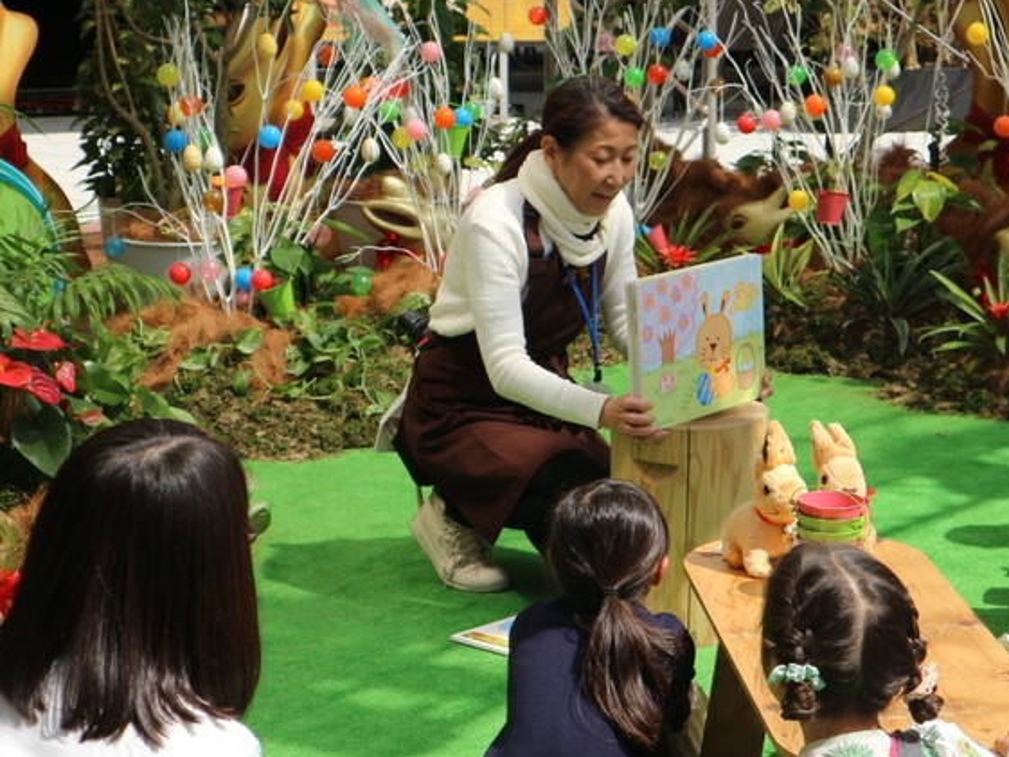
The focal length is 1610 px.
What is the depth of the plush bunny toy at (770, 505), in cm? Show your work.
Endpoints: (787, 435), (733, 567)
True size ≈ 27.1 cm
Size in the image = sqrt((787 - 733)^2 + (567 - 435)^2) = 143 px
Distance from the camera = focal length * true size / size in the image = 1610 * 27.1 / 143 = 305.1 cm
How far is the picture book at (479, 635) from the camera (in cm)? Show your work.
Endpoints: (451, 636), (509, 636)
True size ≈ 14.0 cm
Size in the image = 509 - 451 = 58 px
Distance from the camera = focal length * true size / size in the image = 1610 * 14.0 / 58 = 388.6 cm
